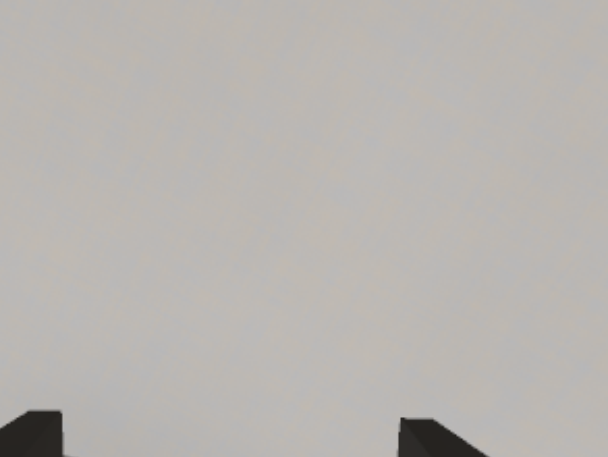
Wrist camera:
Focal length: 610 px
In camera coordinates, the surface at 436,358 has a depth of 5.3 in.
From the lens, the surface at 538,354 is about 5.3 in away.
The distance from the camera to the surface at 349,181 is 4.9 in.
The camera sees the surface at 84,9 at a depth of 4.5 in.
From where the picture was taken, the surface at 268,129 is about 4.8 in away.
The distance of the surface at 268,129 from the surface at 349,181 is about 0.8 in.
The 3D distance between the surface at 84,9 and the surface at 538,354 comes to 4.6 in.
